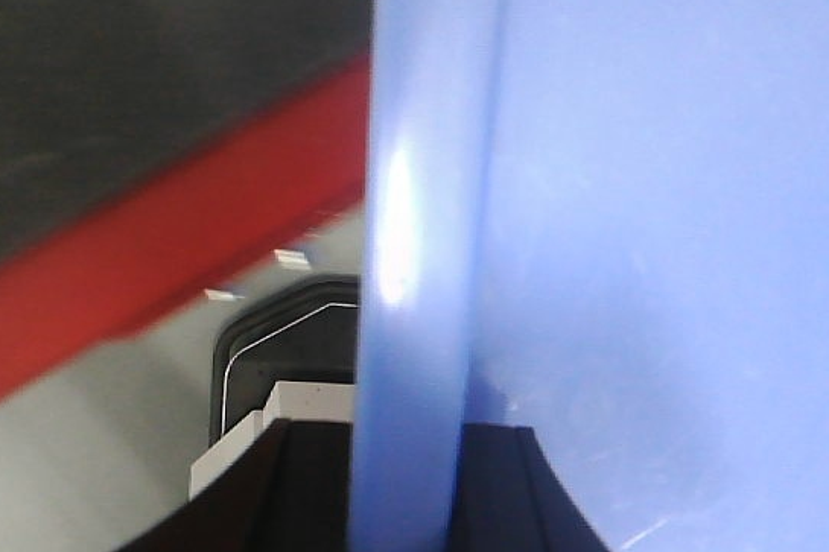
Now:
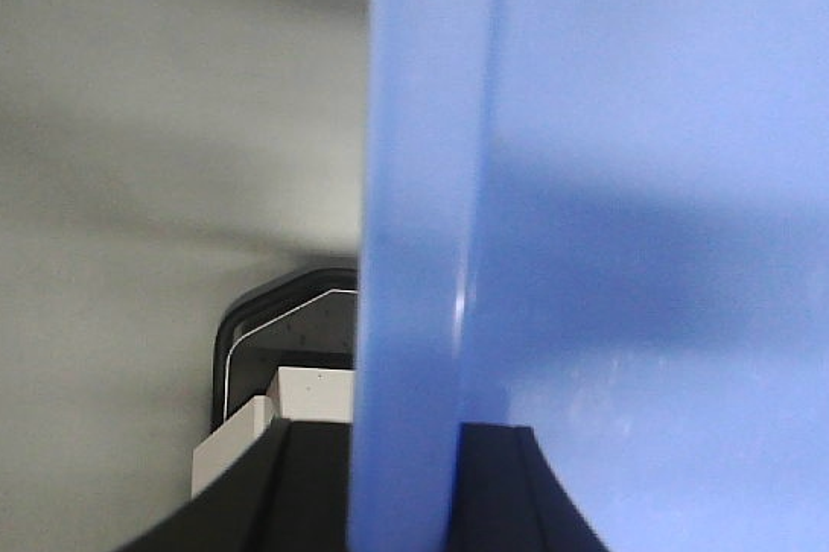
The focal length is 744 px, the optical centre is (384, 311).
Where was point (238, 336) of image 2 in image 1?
[236, 349]
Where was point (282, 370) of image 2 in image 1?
[280, 384]
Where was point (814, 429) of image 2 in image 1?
out of view
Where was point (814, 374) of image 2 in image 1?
out of view
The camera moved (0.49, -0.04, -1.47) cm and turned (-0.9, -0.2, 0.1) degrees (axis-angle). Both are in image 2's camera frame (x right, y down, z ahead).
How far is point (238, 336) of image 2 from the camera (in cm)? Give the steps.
In image 1: (236, 349)
Lens distortion: small
Corrected for the turn = (236, 349) rotated by (0.9, 0.2, -0.1) degrees = (239, 338)
Disparity in y = 338 − 336 = 2 px, too small to triangulate
Depth by eye ≈ 94.2 cm
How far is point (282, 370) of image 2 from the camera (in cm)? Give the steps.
In image 1: (280, 384)
Lens distortion: small
Corrected for the turn = (280, 384) rotated by (0.9, 0.2, -0.1) degrees = (283, 372)
Disparity in y = 372 − 370 = 2 px, too small to triangulate
Depth by eye ≈ 92.3 cm
